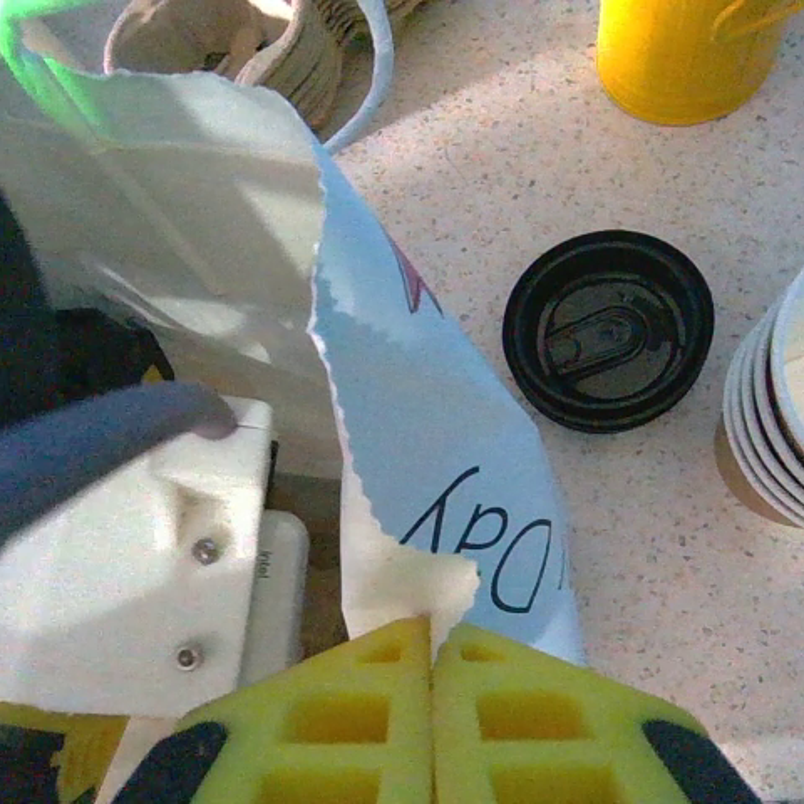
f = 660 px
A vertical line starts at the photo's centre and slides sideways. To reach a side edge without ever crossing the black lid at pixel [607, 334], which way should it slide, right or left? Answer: left
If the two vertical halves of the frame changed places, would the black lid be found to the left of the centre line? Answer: yes
